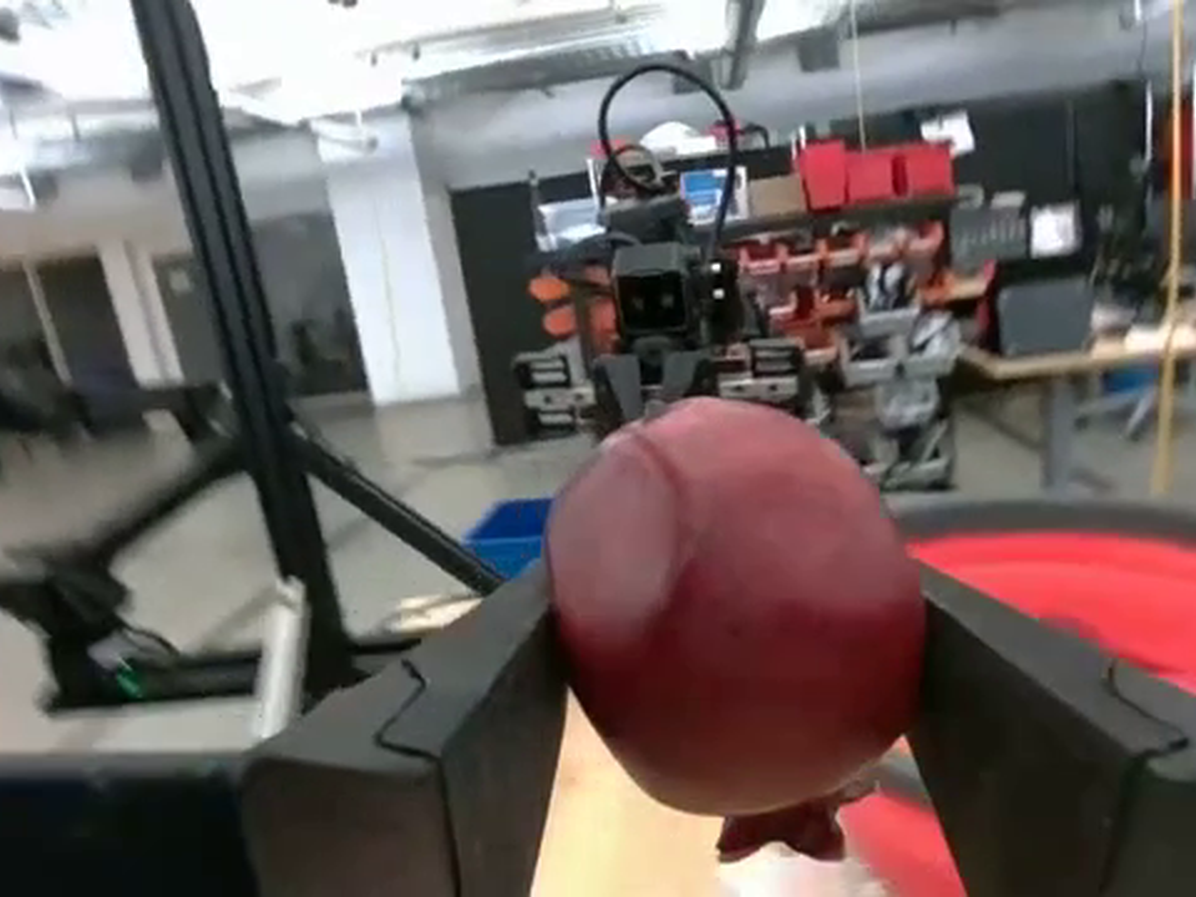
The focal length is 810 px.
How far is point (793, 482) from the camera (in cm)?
8.5
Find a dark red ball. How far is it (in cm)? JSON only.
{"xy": [733, 606], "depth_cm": 7.9}
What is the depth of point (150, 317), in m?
4.94
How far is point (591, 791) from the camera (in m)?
0.53
